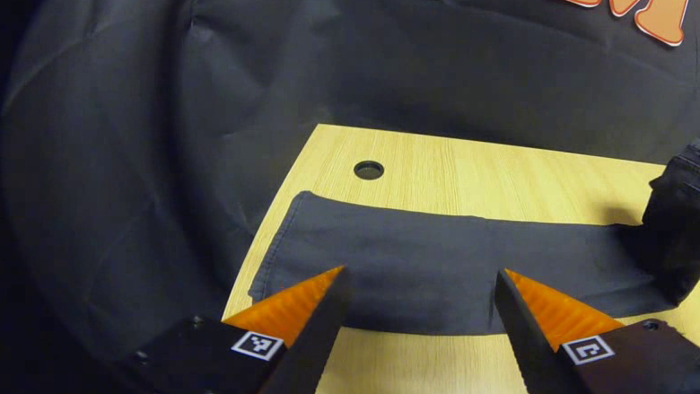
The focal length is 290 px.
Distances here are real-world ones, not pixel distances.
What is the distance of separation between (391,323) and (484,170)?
1.256 feet

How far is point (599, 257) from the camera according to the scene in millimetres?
323

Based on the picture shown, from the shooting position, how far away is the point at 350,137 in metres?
0.629

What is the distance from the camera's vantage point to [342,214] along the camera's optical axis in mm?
444

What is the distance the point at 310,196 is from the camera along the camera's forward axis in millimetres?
473

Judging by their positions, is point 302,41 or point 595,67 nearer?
point 595,67

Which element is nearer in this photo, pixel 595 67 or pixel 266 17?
pixel 595 67

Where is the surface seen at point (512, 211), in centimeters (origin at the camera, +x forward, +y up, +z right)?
(43.1, -3.5, 27.2)

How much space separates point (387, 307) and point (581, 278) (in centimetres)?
28.0

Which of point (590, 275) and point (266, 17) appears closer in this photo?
point (590, 275)

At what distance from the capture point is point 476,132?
22.85 inches

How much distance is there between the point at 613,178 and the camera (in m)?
0.459

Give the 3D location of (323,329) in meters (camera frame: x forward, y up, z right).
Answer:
(0.121, -0.069, -0.016)

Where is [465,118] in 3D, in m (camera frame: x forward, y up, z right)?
(0.559, 0.192, 0.245)

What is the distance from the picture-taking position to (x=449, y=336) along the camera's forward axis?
29.1 centimetres

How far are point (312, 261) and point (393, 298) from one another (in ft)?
0.385

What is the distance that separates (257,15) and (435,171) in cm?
53.0

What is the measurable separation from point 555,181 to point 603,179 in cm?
14.9

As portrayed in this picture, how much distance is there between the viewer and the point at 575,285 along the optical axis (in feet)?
0.961

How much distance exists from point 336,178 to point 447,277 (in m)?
0.279

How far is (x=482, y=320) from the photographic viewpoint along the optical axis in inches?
11.60
